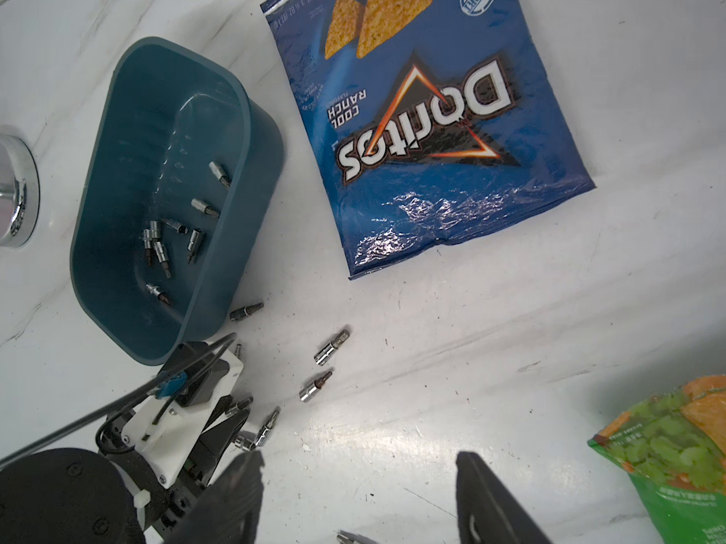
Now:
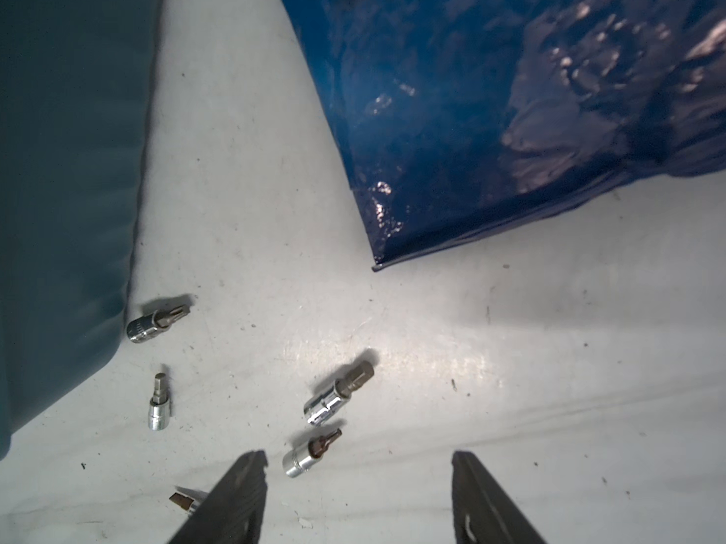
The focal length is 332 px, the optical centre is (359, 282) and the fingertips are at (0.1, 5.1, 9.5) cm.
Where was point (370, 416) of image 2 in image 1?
[346, 363]
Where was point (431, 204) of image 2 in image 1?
[370, 254]
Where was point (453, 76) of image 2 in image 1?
[374, 211]
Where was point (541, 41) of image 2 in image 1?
[398, 203]
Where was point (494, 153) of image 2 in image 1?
[389, 236]
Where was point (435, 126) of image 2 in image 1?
[370, 227]
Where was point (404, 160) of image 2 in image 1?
[360, 238]
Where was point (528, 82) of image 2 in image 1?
[396, 214]
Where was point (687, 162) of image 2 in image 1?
[453, 240]
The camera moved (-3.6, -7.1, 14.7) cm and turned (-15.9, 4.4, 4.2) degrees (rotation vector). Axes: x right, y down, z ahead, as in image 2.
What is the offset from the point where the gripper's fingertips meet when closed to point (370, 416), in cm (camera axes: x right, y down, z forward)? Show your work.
Same point in image 1: (346, 363)
Lens distortion: small
Without the rotation = (346, 363) rotated by (15.9, -4.4, -4.2) degrees = (323, 271)
Shift in y = 271 − 416 = -145 px
Pixels from centre = 271 − 282 = -11 px
Depth = (focal length × move down − pixels from centre × move ahead) ÷ shift = (332 × (-7.1) − (-11) × 14.7) ÷ (-145) = (-2357.2 − (-161.7)) ÷ (-145) = -2195.5 ÷ (-145) = 15.1 cm
Right of the camera ≈ 0.5 cm
Down from the camera ≈ 5.7 cm
Offset = (right, down, depth) − fingertips = (0.5, 5.7, 15.1) − (0.1, 5.1, 9.5) = (0.4, 0.6, 5.6) cm
Would closing now pinch that exact spot? no
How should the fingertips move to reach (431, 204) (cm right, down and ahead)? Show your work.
Same point in image 1: (370, 254)
Lens distortion: small
Without the rotation = (370, 254) rotated by (15.9, -4.4, -4.2) degrees = (338, 157)
Shift in x = 338 − 431 = -93 px
Pixels from centre = 338 − 359 = -21 px
Depth = (focal length × move right − pixels from centre × move ahead) ÷ shift = (332 × (-3.6) − (-21) × 14.7) ÷ (-93) = (-1195.2 − (-308.7)) ÷ (-93) = -886.5 ÷ (-93) = 9.5 cm
Right of the camera ≈ 2.1 cm
Down from the camera ≈ -2.1 cm
Offset = (right, down, depth) − fingertips = (2.1, -2.1, 9.5) − (0.1, 5.1, 9.5) = (2.0, -7.2, 0.0) cm
Would closing now pinch that exact spot? no
